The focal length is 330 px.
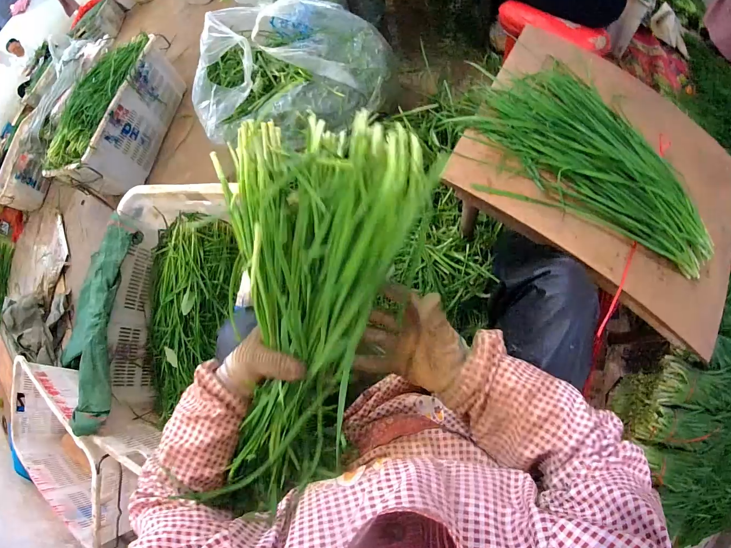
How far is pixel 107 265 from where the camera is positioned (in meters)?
0.641

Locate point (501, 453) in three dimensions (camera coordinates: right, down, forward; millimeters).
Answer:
(154, 197, 308)

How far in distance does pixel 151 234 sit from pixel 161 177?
0.517m

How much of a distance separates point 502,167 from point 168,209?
78.6 centimetres

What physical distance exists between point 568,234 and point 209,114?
0.797 m

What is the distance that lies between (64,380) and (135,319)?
1.591 feet

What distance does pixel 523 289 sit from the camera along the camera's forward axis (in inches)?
17.00

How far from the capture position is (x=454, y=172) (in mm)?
475

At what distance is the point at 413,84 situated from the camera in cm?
102.2

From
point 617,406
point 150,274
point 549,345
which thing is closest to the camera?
point 549,345

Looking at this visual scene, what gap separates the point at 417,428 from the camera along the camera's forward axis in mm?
361

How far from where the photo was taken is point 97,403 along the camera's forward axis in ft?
1.945

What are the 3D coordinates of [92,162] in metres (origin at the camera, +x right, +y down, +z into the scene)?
(-0.976, -0.400, 0.850)

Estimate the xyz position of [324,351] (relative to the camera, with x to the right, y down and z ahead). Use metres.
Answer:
(-0.039, 0.074, 0.311)

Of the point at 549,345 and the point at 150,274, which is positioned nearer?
the point at 549,345

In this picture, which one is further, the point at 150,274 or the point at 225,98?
the point at 150,274

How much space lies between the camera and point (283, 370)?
30.6 centimetres

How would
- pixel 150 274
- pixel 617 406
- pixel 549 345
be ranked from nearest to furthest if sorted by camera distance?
pixel 549 345
pixel 617 406
pixel 150 274

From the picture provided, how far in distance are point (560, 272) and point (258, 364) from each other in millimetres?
386

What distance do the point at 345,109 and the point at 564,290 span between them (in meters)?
0.612

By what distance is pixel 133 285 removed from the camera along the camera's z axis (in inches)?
29.70

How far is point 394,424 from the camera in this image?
0.381 meters

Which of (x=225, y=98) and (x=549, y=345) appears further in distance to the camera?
(x=225, y=98)
